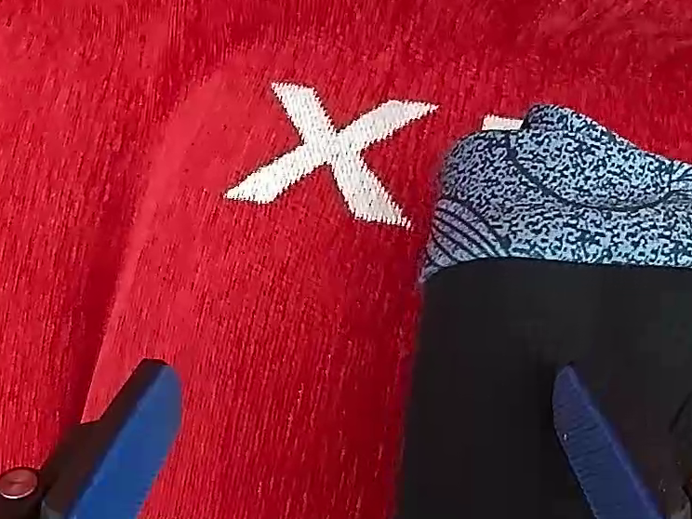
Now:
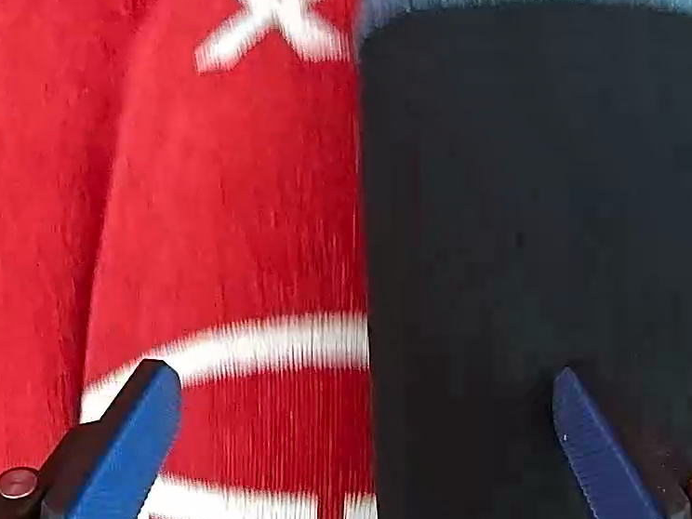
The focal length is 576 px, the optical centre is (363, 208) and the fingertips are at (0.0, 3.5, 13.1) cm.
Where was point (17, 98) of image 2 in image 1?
[16, 177]
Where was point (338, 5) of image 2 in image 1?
[405, 164]
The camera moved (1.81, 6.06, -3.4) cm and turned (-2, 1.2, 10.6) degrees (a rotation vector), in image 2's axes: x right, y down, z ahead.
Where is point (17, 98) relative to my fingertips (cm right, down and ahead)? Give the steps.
Match in image 1: (16, 177)
Lens distortion: too large to triangulate
Depth by eye ≈ 23.3 cm
Right of the camera ≈ -16.4 cm
Down from the camera ≈ -5.2 cm
From the fingertips = (right, down, depth) - fingertips = (-16.4, -5.2, 23.3) - (0.0, 3.5, 13.1) = (-16.4, -8.7, 10.2) cm
Would closing now pinch that exact spot? no
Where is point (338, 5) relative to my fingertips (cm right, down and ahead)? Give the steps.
Match in image 1: (405, 164)
Lens distortion: small
Corrected for the turn = (405, 164) rotated by (2, -1.2, -10.6) degrees = (382, 138)
Disparity in y = 138 - 5 = 133 px
Pixels from centre = 138 - 208 = -70 px
Depth = (focal length · move down - pixels from centre · move ahead) / disparity = (576 · 6.06 - (-70) · (-3.4)) / 133 = (3490.56 - 238) / 133 = 3252.56 / 133 = 24.5 cm
Right of the camera ≈ -1.1 cm
Down from the camera ≈ -9.0 cm
From the fingertips = (right, down, depth) - fingertips = (-1.1, -9.0, 24.5) - (0.0, 3.5, 13.1) = (-1.1, -12.5, 11.4) cm
Would closing now pinch that exact spot? no
